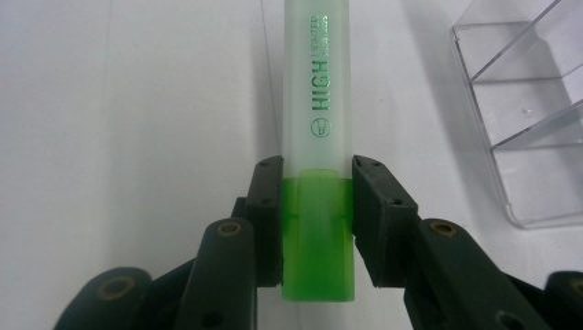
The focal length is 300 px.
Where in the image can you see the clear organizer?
(527,124)

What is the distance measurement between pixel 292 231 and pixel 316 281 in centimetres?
1.5

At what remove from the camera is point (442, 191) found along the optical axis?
0.154 metres

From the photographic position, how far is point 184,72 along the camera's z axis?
6.67 inches

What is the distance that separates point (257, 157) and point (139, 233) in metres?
0.067

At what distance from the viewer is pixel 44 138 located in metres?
0.154

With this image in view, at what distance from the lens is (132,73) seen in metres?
0.168

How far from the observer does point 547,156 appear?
0.529 feet

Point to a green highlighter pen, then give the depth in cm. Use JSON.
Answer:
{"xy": [316, 103], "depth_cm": 8.9}

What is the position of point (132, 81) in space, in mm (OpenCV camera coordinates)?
(-88, -46, 166)

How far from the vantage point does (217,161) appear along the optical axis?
15.4 cm

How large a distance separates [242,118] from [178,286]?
0.111m

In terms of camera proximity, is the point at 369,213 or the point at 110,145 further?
the point at 110,145

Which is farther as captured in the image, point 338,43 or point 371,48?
point 371,48

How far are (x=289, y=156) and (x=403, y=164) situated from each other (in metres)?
0.092

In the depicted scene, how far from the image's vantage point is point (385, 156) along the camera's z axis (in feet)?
0.521

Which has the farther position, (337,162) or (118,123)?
(118,123)

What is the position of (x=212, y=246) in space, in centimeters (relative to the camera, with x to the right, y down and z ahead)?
(-1.7, 1.7, 6.3)

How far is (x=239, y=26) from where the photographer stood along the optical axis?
0.181 metres
